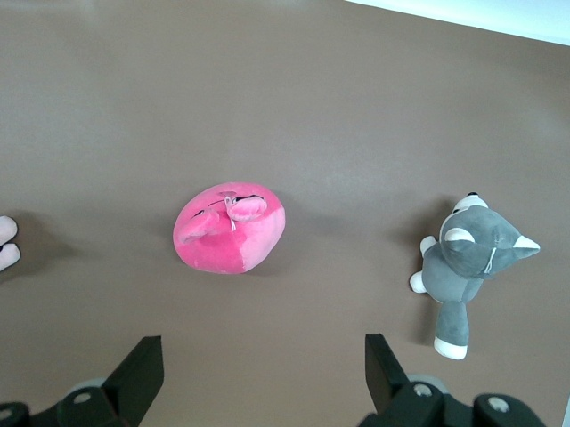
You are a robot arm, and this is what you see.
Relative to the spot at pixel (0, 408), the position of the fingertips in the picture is higher.
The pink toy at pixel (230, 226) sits 349 millimetres from the gripper's fingertips.
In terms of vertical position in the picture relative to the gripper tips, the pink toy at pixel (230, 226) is further up.
